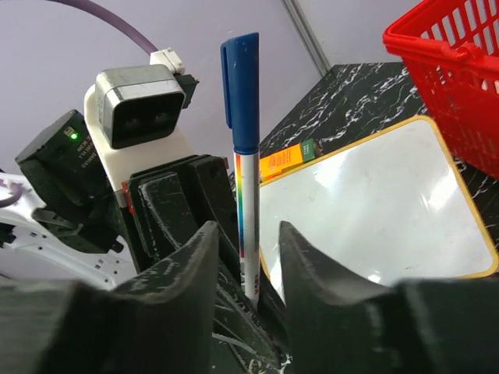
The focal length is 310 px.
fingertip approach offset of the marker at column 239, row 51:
20 millimeters
